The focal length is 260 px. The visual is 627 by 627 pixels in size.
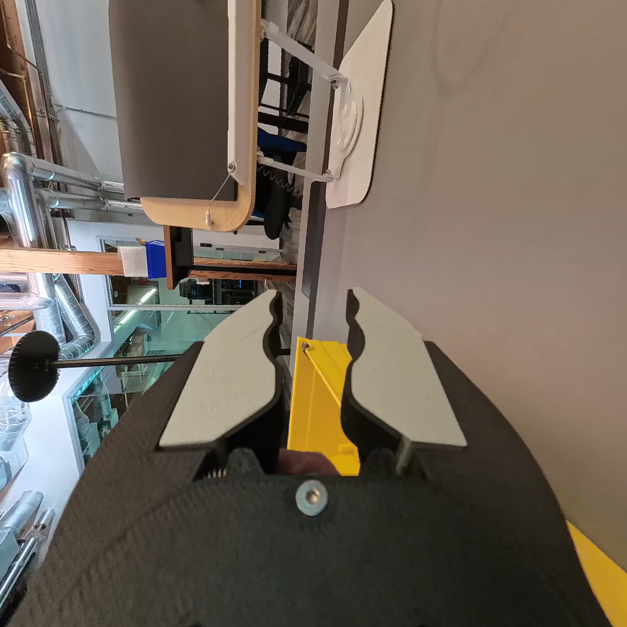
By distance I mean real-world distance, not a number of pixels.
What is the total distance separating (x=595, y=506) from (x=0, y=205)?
11.943 feet

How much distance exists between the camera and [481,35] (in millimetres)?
202

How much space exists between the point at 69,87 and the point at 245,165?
16.381 ft

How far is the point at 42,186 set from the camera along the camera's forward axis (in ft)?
8.97

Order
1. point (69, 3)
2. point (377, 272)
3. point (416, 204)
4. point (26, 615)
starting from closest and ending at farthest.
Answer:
point (26, 615) < point (416, 204) < point (377, 272) < point (69, 3)

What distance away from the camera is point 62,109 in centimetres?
338.0

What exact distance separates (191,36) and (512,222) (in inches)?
16.87

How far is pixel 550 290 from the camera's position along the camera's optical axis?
0.16 m

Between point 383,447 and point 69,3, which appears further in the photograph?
point 69,3

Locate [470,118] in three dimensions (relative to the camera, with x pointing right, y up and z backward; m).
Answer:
(0.126, 0.157, -0.212)

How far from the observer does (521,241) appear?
176mm

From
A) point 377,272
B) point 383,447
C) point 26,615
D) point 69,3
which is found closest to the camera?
point 26,615

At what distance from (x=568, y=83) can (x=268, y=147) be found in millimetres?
1968

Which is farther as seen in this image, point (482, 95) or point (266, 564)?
point (482, 95)

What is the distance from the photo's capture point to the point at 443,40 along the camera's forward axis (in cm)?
23.8

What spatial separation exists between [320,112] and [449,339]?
542mm

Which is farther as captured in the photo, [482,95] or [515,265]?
[482,95]

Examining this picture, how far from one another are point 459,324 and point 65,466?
4254mm

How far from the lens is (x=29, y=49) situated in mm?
2999

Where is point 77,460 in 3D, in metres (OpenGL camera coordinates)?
(-2.618, -1.631, -2.948)

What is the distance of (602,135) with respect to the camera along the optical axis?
13.8cm

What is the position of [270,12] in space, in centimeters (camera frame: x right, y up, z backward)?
(-68.6, 476.0, -418.3)

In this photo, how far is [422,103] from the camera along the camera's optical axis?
0.26 meters
